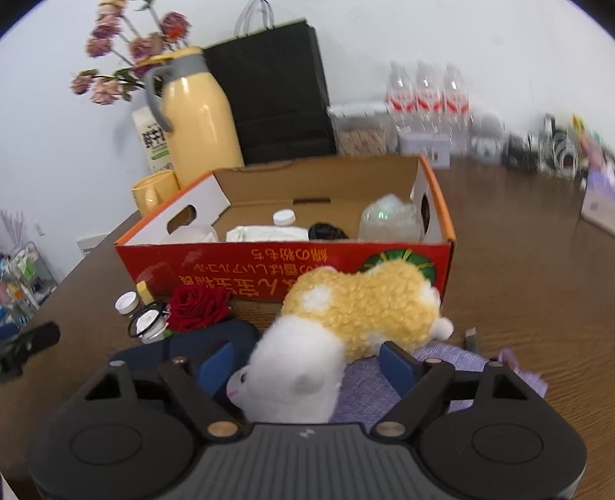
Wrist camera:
Prompt: What's the distance to pixel (374, 146) from the camera position? Give it in cm.
Response: 50.3

Prompt: I'd like the distance from the camera to pixel (417, 412). Give it in cm.
Response: 6.2

Prompt: I need to know if pixel (257, 332) is closer than 10 cm to the camera.
Response: nope

Prompt: Is pixel (173, 310) more distant from the camera than 50 cm?
Response: nope

Prompt: How far does pixel (441, 389) lie from the point of view of this shot? Give it in cm.
Response: 7.3

Prompt: Camera-wise, pixel (276, 220) or pixel (107, 190), which is closer?
Response: pixel (276, 220)

